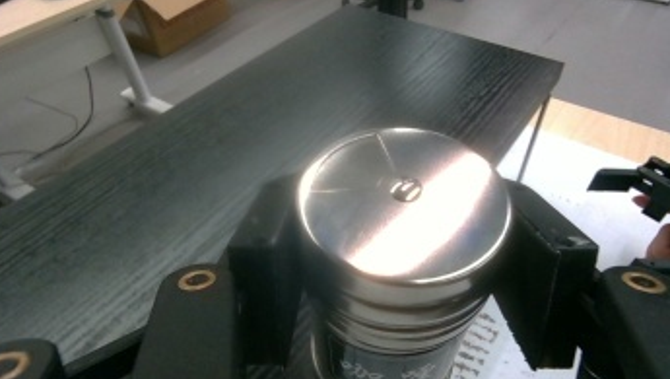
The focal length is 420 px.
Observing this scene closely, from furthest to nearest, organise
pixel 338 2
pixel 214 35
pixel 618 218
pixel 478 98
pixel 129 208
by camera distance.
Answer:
pixel 338 2 > pixel 214 35 > pixel 618 218 > pixel 478 98 > pixel 129 208

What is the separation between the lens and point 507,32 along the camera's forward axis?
2181 millimetres

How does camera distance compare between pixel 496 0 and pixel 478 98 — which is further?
pixel 496 0

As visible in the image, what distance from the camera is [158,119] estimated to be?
0.279m

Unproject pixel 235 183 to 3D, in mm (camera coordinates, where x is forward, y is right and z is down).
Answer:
(233, -54, -3)

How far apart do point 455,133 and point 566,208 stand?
1.005 feet

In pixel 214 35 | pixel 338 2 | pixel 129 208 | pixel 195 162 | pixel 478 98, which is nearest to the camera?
pixel 129 208

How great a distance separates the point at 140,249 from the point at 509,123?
220 millimetres

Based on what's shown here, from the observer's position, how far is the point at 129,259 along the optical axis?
20.2cm

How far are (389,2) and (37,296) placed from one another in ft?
4.718

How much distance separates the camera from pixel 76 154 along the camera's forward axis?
168.0 centimetres

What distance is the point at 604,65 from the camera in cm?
191.9

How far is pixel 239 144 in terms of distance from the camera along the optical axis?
0.256 metres

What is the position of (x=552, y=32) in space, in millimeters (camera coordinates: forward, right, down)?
(2155, 1137, -823)

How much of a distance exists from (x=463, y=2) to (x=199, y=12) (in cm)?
148.5

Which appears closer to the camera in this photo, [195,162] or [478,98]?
[195,162]

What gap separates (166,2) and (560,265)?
2.276 meters

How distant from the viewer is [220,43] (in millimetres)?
2221

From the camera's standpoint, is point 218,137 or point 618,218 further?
point 618,218

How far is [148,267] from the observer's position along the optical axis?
0.198 m

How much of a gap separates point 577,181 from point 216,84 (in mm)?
440

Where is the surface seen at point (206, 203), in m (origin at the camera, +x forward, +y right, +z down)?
(0.224, -0.067, 0.007)

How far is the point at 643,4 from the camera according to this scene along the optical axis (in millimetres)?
2321
